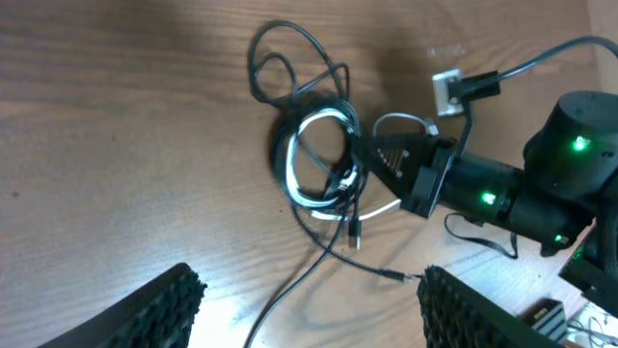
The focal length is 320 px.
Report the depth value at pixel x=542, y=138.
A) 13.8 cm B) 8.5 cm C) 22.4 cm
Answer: C) 22.4 cm
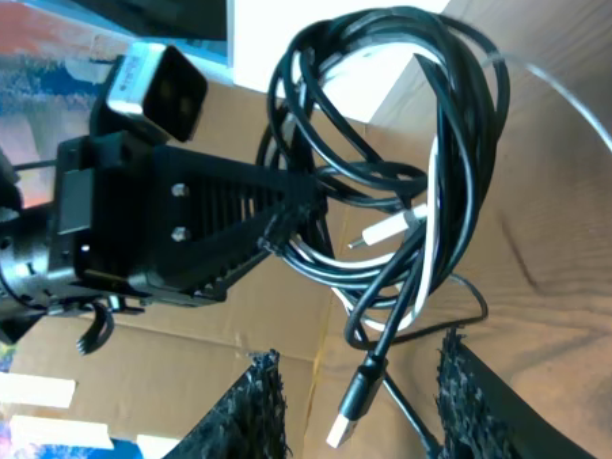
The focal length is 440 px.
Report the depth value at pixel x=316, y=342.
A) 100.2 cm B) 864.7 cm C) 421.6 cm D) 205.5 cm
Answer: A) 100.2 cm
